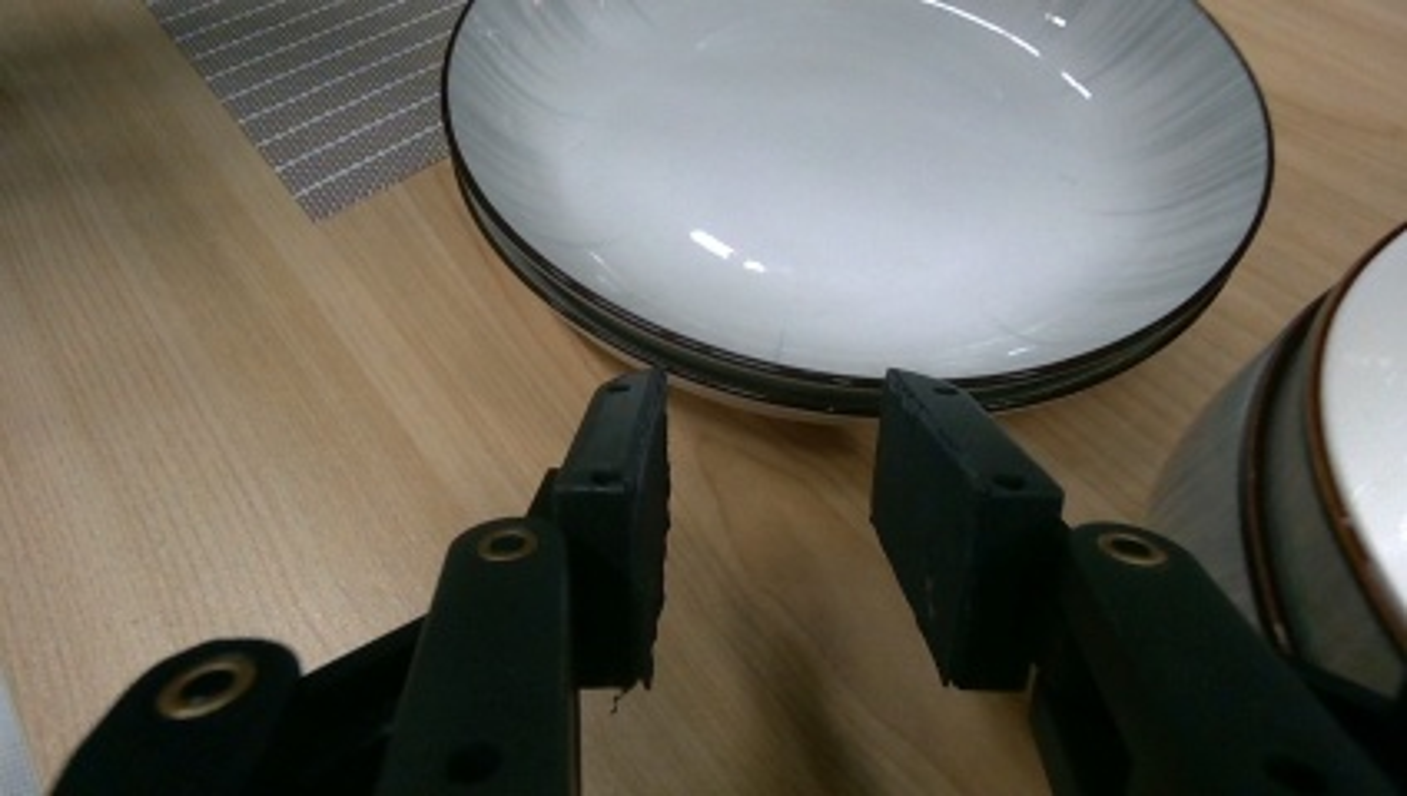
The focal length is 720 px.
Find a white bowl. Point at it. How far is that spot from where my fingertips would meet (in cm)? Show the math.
Where the fingertips would meet: at (759, 439), depth ≈ 11.2 cm
White bowl: at (817, 190), depth ≈ 18.2 cm
Ahead = object depth - fingertip depth = 18.2 - 11.2 = 7.0 cm
Right of the fingertips ≈ 2.0 cm
Down from the fingertips ≈ -5.8 cm
Distance = sqrt(ahead^2 + right^2 + down^2) = sqrt(7.0^2 + 2.0^2 + (-5.8)^2) = 9.3 cm
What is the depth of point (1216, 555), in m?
0.079
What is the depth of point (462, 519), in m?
0.144
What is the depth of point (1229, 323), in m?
0.172
